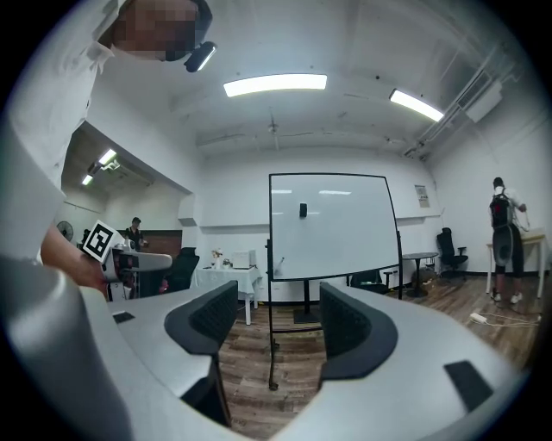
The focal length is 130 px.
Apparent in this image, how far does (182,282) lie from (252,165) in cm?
242.0

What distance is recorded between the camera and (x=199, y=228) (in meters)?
2.429

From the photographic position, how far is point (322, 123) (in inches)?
85.49

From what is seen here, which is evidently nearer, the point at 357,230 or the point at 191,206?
the point at 357,230

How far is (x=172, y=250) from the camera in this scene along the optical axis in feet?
8.003

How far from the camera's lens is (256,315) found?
1780 millimetres

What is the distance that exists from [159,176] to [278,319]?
2901 mm

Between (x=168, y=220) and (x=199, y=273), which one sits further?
(x=168, y=220)

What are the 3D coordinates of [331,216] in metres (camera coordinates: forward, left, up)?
(1.061, -0.459, 0.012)

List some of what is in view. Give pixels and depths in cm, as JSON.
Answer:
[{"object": "whiteboard", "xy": [332, 226], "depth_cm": 104.3}]

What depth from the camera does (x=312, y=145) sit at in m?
2.534

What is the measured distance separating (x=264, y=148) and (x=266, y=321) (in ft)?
10.472

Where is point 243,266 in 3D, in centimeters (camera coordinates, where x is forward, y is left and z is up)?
(186.3, 50.4, -72.9)

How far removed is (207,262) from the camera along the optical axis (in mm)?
2290

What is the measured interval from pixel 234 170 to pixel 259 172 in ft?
1.844

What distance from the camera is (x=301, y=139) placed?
2.408 m

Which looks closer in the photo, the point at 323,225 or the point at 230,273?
the point at 323,225

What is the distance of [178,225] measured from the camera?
2.505 meters
